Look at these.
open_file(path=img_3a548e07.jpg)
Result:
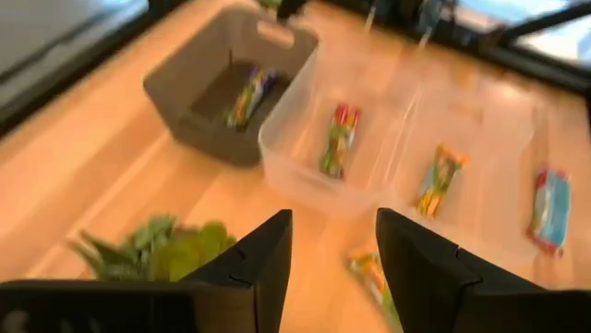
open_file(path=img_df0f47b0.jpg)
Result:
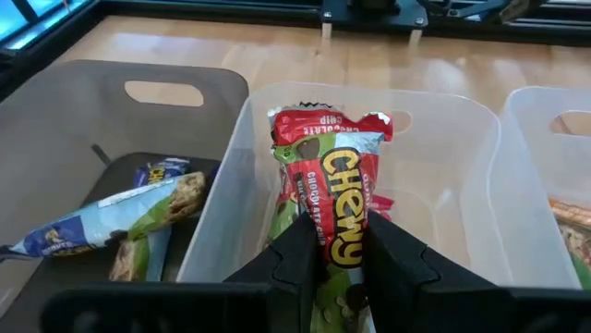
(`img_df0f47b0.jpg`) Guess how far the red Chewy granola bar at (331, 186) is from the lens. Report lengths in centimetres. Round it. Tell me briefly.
Roughly 9 cm from the viewpoint.

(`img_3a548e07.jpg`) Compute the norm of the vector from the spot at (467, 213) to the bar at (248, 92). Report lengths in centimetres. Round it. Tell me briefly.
Approximately 33 cm.

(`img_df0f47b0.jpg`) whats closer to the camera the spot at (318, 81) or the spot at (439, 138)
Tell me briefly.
The spot at (439, 138), I think.

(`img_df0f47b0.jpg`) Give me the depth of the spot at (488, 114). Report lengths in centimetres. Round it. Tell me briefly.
16 cm from the camera.

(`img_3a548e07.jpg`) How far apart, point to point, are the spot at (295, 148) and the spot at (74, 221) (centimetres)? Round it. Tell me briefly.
Somewhere around 26 cm.

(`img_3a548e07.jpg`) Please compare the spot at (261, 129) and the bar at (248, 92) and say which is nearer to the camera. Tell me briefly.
The nearer one is the spot at (261, 129).

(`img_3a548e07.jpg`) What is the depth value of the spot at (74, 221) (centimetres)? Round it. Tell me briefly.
It's about 31 cm away.

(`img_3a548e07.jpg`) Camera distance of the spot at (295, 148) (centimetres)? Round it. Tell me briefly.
Roughly 40 cm.

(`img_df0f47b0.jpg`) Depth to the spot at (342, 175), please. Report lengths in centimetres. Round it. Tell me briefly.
Roughly 9 cm.

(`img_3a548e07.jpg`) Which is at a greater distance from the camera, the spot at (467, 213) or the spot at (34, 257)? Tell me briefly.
The spot at (467, 213) is the more distant one.

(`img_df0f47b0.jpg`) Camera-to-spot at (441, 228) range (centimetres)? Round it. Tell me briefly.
About 21 cm from the camera.

